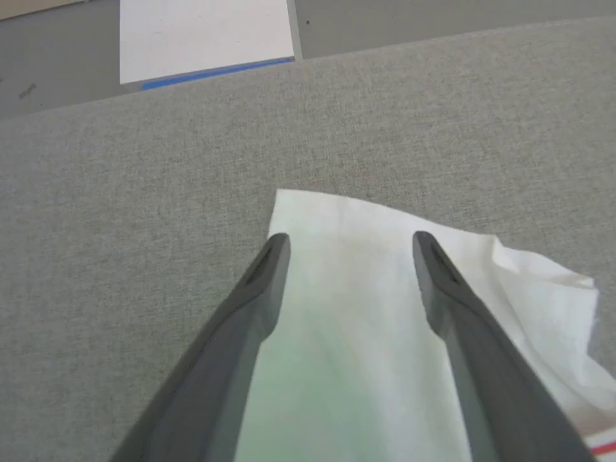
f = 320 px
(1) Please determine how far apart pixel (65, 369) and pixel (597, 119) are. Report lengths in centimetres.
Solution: 25.0 cm
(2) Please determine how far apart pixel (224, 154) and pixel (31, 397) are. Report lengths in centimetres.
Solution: 12.6 cm
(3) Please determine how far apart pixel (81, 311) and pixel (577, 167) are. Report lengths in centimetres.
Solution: 21.7 cm
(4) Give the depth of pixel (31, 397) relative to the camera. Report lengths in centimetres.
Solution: About 13.3 cm.
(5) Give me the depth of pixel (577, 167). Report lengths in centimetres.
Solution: Close to 11.9 cm.
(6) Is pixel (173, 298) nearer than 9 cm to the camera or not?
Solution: no
